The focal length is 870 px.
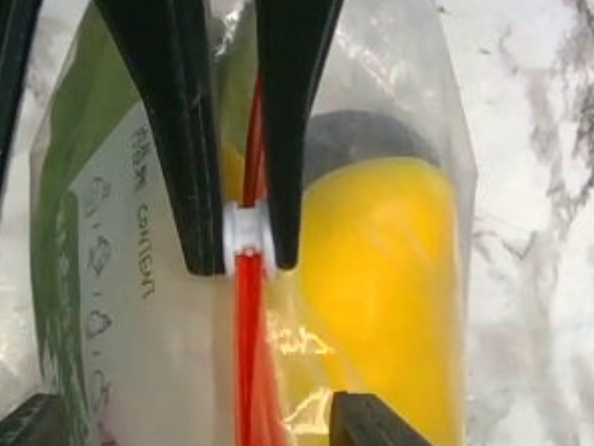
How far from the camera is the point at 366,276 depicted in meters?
0.181

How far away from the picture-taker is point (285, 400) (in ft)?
0.503

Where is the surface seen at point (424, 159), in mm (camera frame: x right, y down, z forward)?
(30, -14, 210)

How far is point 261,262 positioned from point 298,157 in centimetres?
2.2

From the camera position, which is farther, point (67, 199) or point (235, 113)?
point (67, 199)

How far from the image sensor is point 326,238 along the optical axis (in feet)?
0.598

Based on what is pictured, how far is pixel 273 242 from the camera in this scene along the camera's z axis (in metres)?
0.161

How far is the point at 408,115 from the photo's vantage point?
216 mm

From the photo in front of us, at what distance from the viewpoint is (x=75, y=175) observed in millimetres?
221

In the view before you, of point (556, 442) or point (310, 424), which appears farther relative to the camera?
point (556, 442)

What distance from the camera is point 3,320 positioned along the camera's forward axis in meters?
0.376

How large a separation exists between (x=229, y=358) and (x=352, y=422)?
0.042m

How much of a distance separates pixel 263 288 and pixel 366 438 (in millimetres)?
51

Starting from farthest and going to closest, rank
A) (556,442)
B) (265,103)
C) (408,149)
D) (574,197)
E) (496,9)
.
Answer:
(496,9) → (574,197) → (556,442) → (408,149) → (265,103)

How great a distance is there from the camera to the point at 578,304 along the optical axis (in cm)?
41.8

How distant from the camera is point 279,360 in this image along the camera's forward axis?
0.514 ft

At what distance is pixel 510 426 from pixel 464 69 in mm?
200

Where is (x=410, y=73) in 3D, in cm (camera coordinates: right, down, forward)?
(2.8, -3.7, 22.5)

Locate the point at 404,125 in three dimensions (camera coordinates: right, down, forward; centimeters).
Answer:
(2.5, -2.3, 21.4)

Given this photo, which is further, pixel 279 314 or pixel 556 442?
pixel 556 442

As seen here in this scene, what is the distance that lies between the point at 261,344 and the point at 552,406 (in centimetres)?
27.0

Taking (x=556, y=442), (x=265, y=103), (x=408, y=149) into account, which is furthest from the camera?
(x=556, y=442)

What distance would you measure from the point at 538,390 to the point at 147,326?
0.862ft
